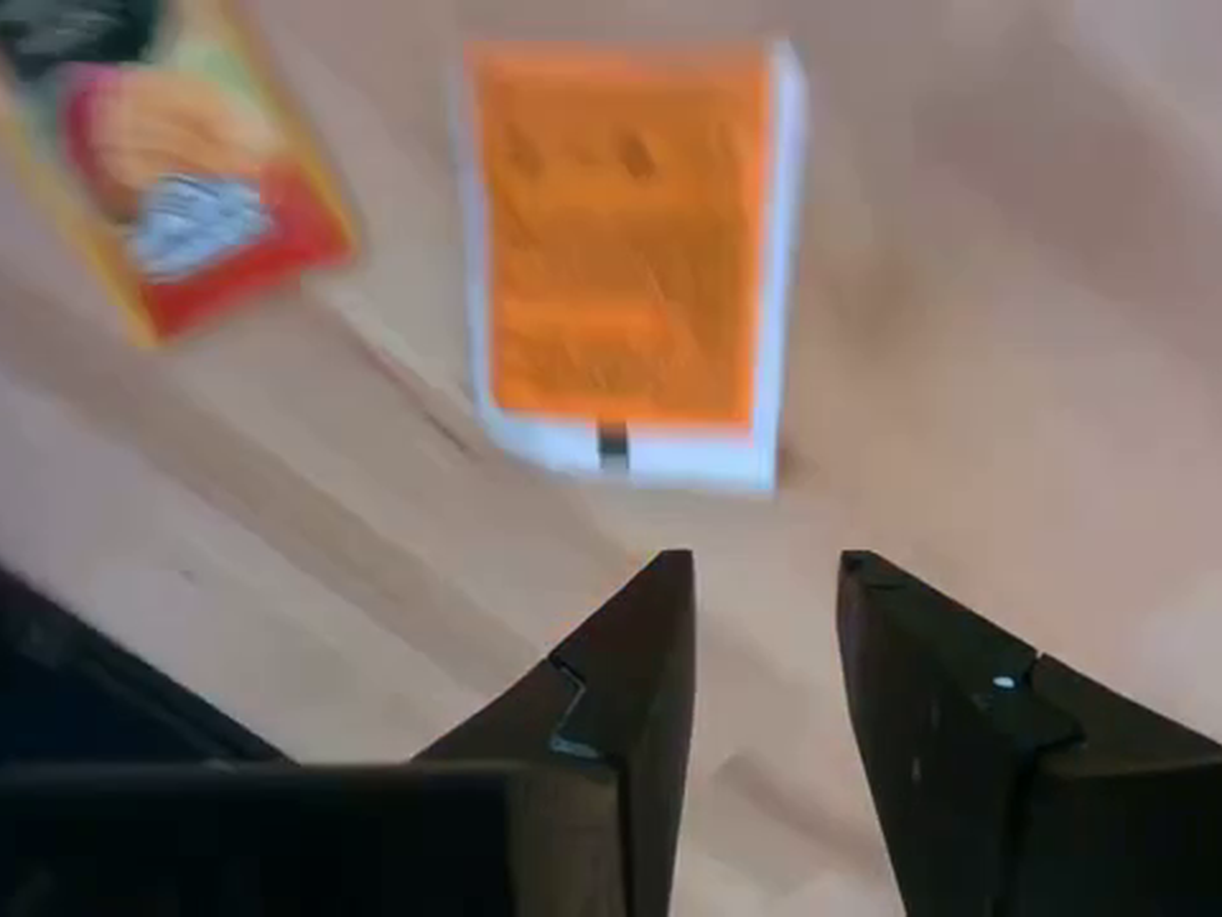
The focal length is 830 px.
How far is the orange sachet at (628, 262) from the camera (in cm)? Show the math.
True span ≈ 8.4 cm
Endpoints: (628, 52), (628, 477)
Span in the image = 477 - 52 = 425 px
Depth = focal length · true span / span in the image = 830 · 8.4 / 425 = 16.4 cm
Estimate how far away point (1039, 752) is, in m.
0.06
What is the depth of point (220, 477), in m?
0.21
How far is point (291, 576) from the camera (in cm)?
21.7
